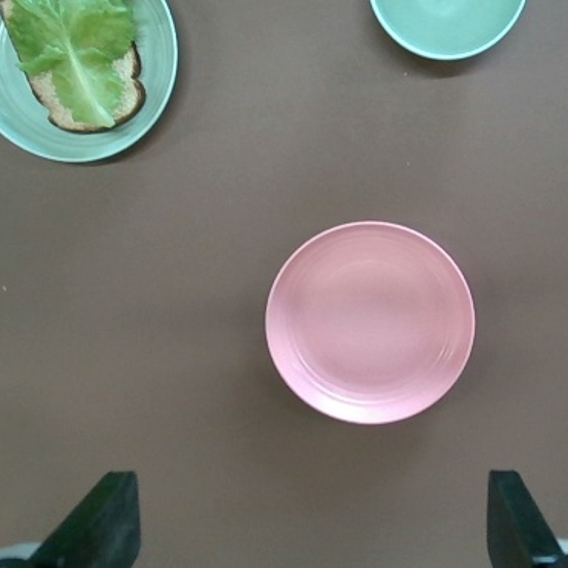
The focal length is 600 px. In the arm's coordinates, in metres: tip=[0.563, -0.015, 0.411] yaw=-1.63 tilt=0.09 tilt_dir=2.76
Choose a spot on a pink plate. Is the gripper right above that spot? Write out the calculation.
Pink plate: at (369, 311)
Spot straight below the gripper: (354, 249)
Gap right in the picture: about 0.014 m
Gap up in the picture: about -0.061 m
Picture right, in the arm's axes = (cos(yaw), sin(yaw)) = (cos(-1.63), sin(-1.63)) = (-0.059, -0.998)
Picture up, in the arm's axes = (-sin(yaw), cos(yaw)) = (0.998, -0.059)
Move = gap right * picture right + gap up * picture up = 0.014 * (-0.059, -0.998) + (-0.061) * (0.998, -0.059) = (-0.062, -0.010) m
New position = tip + move = (0.563, -0.015) + (-0.062, -0.010) = (0.501, -0.025) m
Distance to move = sqrt((-0.062)^2 + (-0.010)^2) = 0.063 m
Lined up (within 0.02 m)? 0.063 >= 0.02, so no
